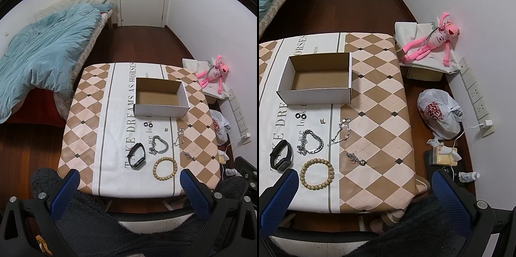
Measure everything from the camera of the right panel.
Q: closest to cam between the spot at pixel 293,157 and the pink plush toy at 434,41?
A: The spot at pixel 293,157, by the look of it.
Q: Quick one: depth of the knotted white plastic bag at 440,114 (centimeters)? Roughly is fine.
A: It's 76 cm away.
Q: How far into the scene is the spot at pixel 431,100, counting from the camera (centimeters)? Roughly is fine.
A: Estimated at 85 cm.
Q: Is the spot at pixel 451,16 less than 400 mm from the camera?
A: no
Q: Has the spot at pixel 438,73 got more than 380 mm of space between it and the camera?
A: yes
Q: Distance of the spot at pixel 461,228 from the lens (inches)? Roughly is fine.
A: I'd estimate 3 in.
